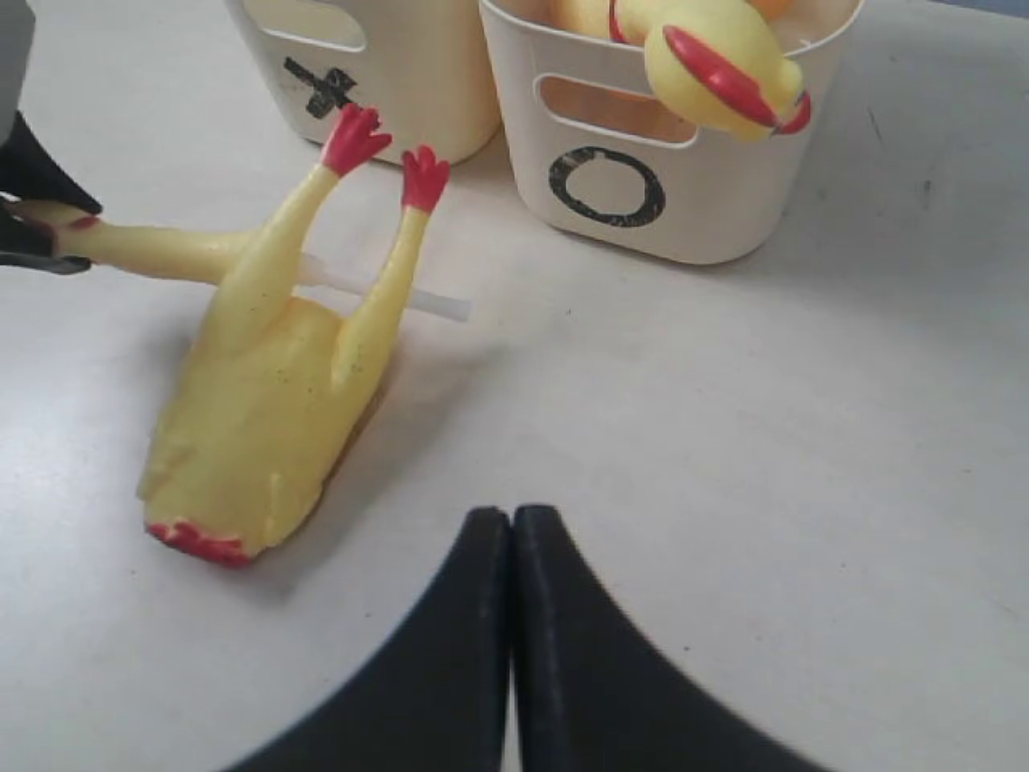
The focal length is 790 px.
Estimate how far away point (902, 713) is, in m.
0.314
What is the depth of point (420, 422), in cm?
40.7
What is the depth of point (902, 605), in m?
0.336
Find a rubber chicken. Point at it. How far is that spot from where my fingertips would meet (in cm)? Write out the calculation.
Where the fingertips would meet: at (508, 566), depth ≈ 12.0 cm
Rubber chicken: at (280, 377), depth ≈ 34.0 cm
Forward = object depth - fingertip depth = 34.0 - 12.0 = 22.0 cm
Right of the fingertips ≈ -9.9 cm
Down from the fingertips ≈ -2.3 cm
Total distance = √(forward² + right² + down²) = √(22.0² + (-9.9)² + (-2.3)²) = 24.2 cm
